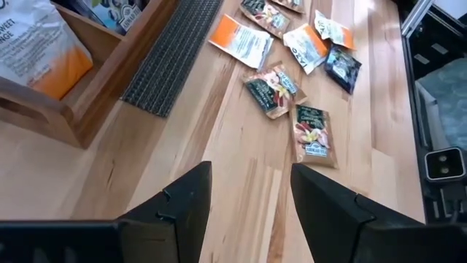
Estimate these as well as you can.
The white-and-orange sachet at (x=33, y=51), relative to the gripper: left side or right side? left
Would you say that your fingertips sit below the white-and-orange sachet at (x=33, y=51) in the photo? yes
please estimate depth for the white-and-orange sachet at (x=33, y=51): 0.162 m
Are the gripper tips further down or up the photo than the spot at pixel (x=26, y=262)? up
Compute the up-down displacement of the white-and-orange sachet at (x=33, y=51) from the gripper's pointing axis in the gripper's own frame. 0.053 m up
